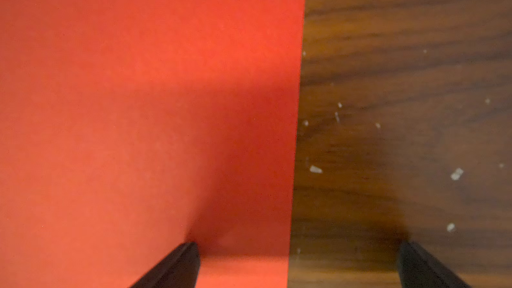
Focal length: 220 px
gripper line-up move for the red sheet near x=119, y=105: 6.1 centimetres to the left, then 6.1 centimetres up
remaining stroke from the gripper tips to the red sheet near x=119, y=105: 1.0 centimetres
